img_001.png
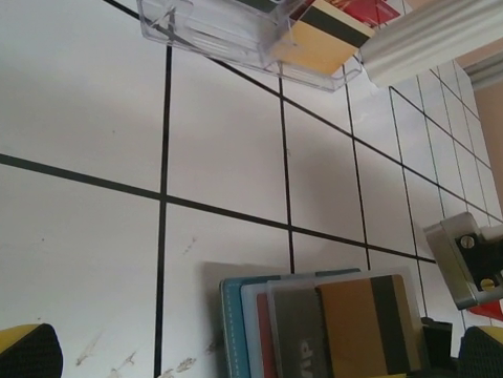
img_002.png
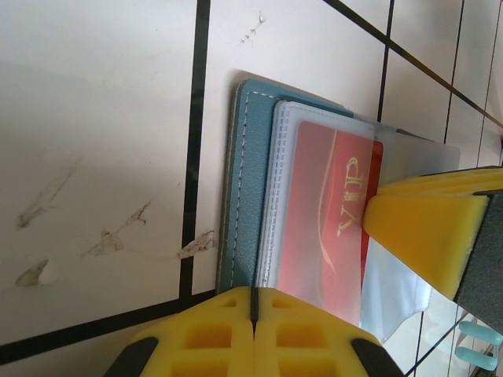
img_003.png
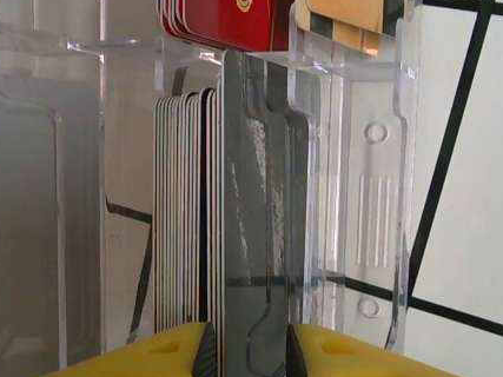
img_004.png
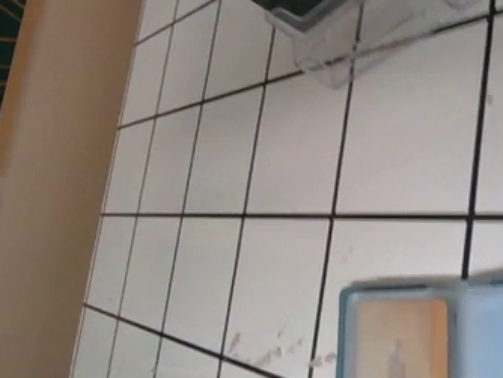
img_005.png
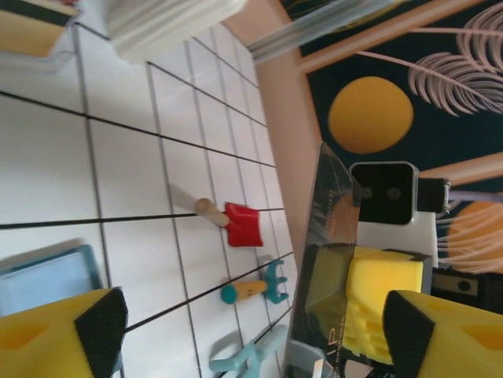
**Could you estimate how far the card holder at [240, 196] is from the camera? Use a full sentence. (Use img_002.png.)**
From where the picture was taken, the card holder at [240, 196] is about 0.088 metres away.

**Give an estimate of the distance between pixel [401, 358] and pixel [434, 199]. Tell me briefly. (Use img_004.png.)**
distance from pixel [401, 358] to pixel [434, 199] is roughly 0.078 metres

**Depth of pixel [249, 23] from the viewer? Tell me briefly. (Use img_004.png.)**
Pixel [249, 23] has a depth from the camera of 0.487 metres.

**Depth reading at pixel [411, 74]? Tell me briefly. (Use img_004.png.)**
In camera coordinates, pixel [411, 74] has a depth of 0.315 metres.

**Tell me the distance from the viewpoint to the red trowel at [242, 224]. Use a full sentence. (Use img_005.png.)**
Measured from the camera, the red trowel at [242, 224] is 0.494 metres away.

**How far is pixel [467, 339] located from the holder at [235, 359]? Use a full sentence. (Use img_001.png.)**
A string stretched from pixel [467, 339] to the holder at [235, 359] would measure 0.124 metres.

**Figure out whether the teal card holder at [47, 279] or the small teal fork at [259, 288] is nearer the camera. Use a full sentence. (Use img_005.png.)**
Comparing the small teal fork at [259, 288] and the teal card holder at [47, 279], the smaller distance from the camera belongs to the teal card holder.

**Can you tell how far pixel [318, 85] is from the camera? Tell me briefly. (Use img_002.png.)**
Along the camera's viewing axis, pixel [318, 85] is 0.111 metres out.

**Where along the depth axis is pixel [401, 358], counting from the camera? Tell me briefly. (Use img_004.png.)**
Pixel [401, 358] sits 0.264 metres from the camera.

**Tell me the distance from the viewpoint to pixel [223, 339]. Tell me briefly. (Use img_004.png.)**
The distance from the camera to pixel [223, 339] is 0.422 metres.

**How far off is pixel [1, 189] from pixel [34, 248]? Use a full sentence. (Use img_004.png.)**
The vector from pixel [34, 248] to pixel [1, 189] has a length of 0.075 metres.

